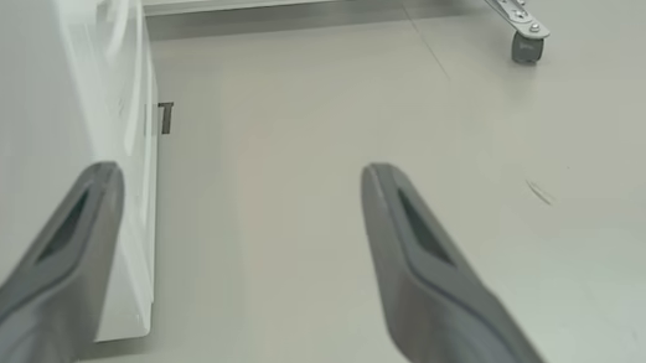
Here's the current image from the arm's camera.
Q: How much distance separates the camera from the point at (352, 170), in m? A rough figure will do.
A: Its depth is about 0.77 meters.
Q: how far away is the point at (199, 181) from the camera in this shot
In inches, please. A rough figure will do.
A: It's about 29 inches away.
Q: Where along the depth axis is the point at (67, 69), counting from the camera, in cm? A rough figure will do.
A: Somewhere near 34 centimeters.
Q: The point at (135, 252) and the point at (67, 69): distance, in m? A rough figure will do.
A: Just about 0.21 meters.
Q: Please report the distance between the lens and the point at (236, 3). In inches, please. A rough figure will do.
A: Estimated at 39 inches.
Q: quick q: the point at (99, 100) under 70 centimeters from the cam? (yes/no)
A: Yes.
